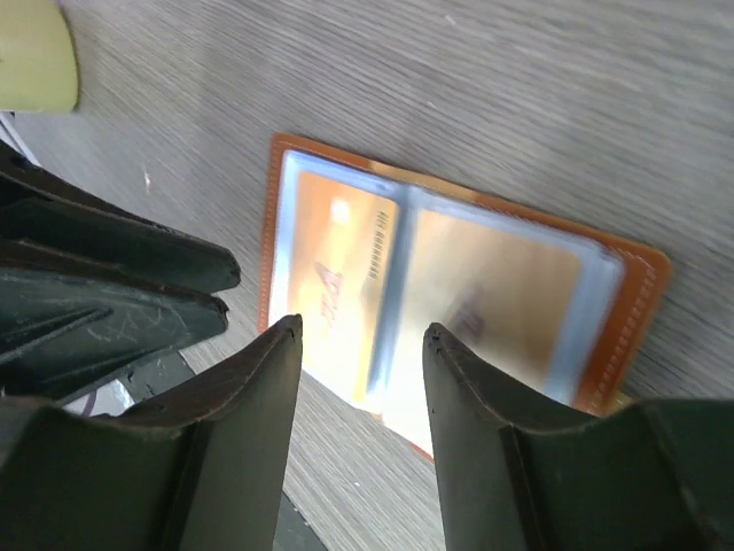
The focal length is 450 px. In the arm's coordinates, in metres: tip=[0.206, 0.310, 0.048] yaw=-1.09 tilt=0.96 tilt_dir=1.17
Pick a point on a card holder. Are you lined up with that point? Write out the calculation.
Card holder: pixel (610, 321)
Where the gripper would land if lowered vertically: (401, 316)
Error right in the image ≈ 0.068 m
Error up in the image ≈ 0.011 m
Image right, in the arm's axes = (cos(yaw), sin(yaw)) = (cos(-1.09), sin(-1.09)) = (0.462, -0.887)
Image up, in the arm's axes = (-sin(yaw), cos(yaw)) = (0.887, 0.462)
Move = error right × image right + error up × image up = 0.068 × (0.462, -0.887) + 0.011 × (0.887, 0.462) = (0.041, -0.055) m
New position = tip + move = (0.206, 0.310) + (0.041, -0.055) = (0.247, 0.255) m
Length of the move = √(0.041² + (-0.055)²) = 0.069 m
Lined up (within 0.02 m)? 0.069 ≥ 0.02, so no
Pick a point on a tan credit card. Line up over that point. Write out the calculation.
Tan credit card: pixel (345, 224)
Where the gripper would land if lowered vertically: (401, 316)
Error right in the image ≈ -0.026 m
Error up in the image ≈ 0.032 m
Image right, in the arm's axes = (cos(yaw), sin(yaw)) = (cos(-1.09), sin(-1.09)) = (0.462, -0.887)
Image up, in the arm's axes = (-sin(yaw), cos(yaw)) = (0.887, 0.462)
Move = error right × image right + error up × image up = -0.026 × (0.462, -0.887) + 0.032 × (0.887, 0.462) = (0.016, 0.038) m
New position = tip + move = (0.206, 0.310) + (0.016, 0.038) = (0.222, 0.348) m
Length of the move = √(0.016² + 0.038²) = 0.041 m
Already lined up (within 0.02 m)? 0.041 ≥ 0.02, so no
